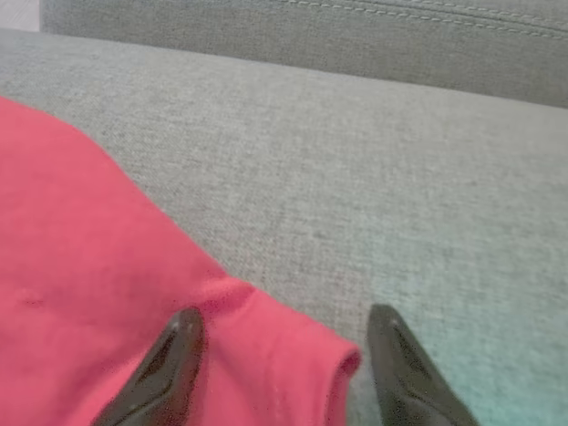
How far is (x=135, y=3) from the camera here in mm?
287

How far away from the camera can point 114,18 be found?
292 millimetres

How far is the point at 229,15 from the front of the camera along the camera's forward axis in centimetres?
28.4

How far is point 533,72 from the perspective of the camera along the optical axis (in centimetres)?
27.1
